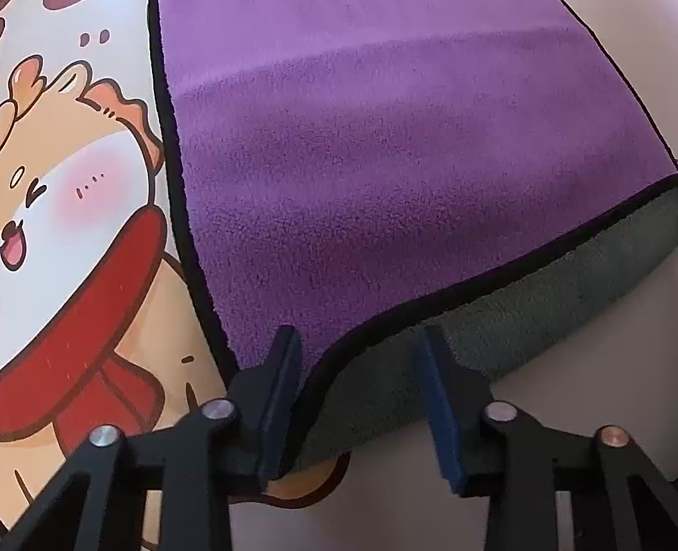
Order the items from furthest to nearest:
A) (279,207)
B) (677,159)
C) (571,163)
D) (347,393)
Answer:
(677,159)
(571,163)
(279,207)
(347,393)

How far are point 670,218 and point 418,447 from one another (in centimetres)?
18.3

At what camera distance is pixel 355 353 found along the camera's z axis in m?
0.118

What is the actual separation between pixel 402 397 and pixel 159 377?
88mm

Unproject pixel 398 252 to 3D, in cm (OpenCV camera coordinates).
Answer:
(2.2, -0.8, 14.2)

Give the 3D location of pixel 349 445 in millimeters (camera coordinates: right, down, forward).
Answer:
(3, 58, 125)

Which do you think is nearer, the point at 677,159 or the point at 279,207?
the point at 279,207

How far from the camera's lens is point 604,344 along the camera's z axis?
5.93 inches

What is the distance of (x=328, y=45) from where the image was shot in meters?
0.166

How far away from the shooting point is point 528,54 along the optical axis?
0.596ft

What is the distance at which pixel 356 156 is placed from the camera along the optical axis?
5.95 inches

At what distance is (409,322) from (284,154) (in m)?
0.081

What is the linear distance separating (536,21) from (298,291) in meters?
0.233

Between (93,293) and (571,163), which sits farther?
(571,163)

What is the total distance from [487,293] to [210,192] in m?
0.110

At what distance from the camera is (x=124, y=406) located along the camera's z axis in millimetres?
126

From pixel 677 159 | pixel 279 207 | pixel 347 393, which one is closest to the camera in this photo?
pixel 347 393

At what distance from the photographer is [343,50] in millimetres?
166

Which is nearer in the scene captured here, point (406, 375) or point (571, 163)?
point (406, 375)

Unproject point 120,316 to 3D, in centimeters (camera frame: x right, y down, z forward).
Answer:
(-8.5, 1.7, 13.3)

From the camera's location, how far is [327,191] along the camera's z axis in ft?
0.478

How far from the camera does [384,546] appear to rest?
124mm
